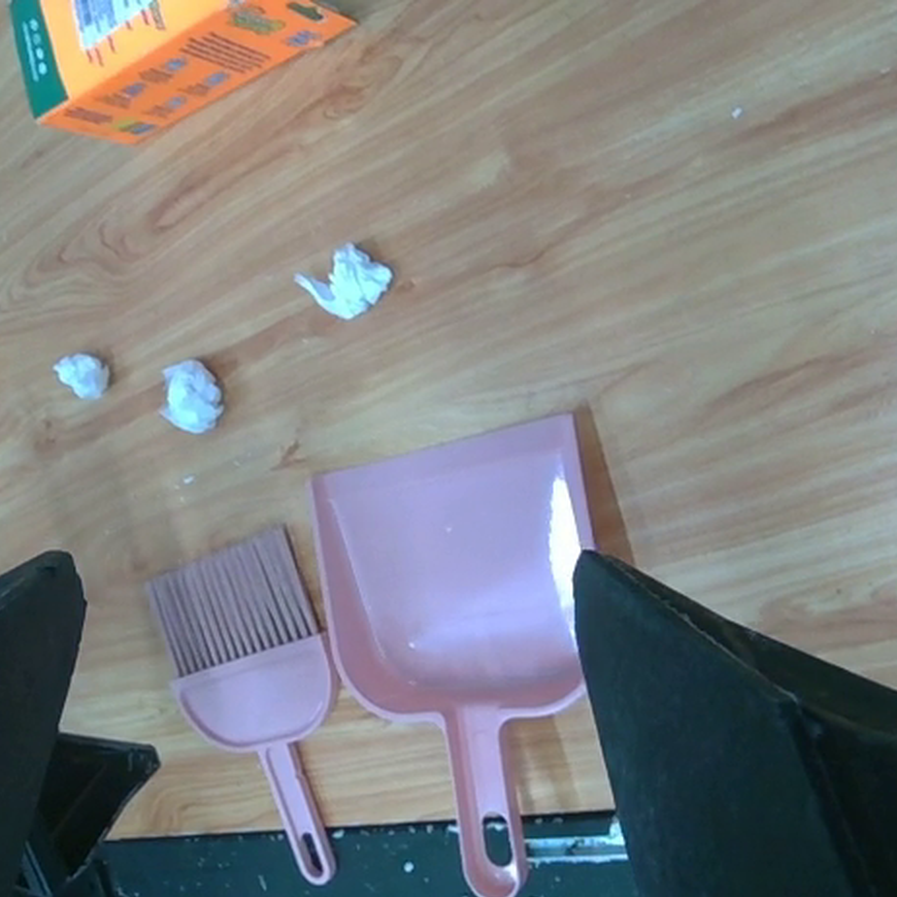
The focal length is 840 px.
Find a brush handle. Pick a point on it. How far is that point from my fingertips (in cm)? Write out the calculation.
Where the fingertips would meet: at (294, 562), depth ≈ 14.9 cm
Brush handle: at (303, 826), depth ≈ 46.9 cm
Forward = object depth − fingertip depth = 46.9 − 14.9 = 32.0 cm
Right of the fingertips ≈ -0.7 cm
Down from the fingertips ≈ 18.8 cm
Total distance = √(forward² + right² + down²) = √(32.0² + (-0.7)² + 18.8²) = 37.1 cm
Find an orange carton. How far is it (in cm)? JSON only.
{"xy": [127, 59], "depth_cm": 38.7}
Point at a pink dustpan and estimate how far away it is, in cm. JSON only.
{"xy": [453, 532], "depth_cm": 40.4}
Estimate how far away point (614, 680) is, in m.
0.120
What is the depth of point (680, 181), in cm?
33.4
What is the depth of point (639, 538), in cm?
35.8
